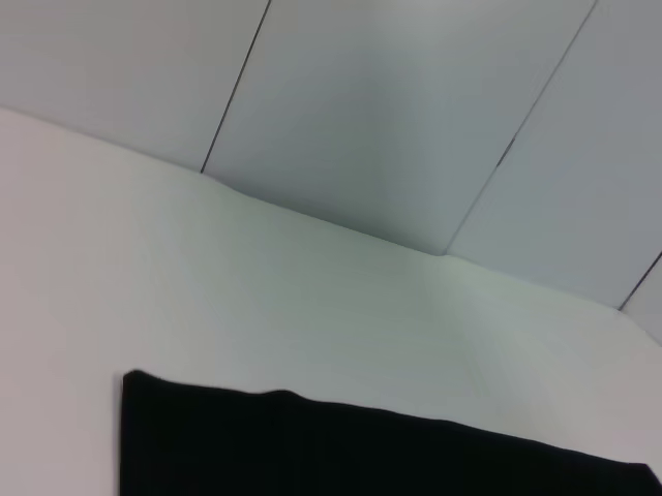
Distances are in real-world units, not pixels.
What is the distance between the spot at pixel (252, 291) and the spot at pixel (607, 412), measured point to point?
=> ~40.9 cm
Range to the spot at pixel (227, 448)?
=> ~40.2 cm
Determine whether the spot at pixel (607, 412) is positioned at a distance of less than 30 cm from the camera. Write 1 for yes and 0 for no.
=> 0
What is the distance between the camera and the spot at pixel (554, 44)?
=> ~78.8 cm
Give me the range from the camera to the spot at pixel (292, 261).
=> ~68.0 cm
Depth of the spot at pixel (524, 89) from the viewer?
=> ~80.9 cm
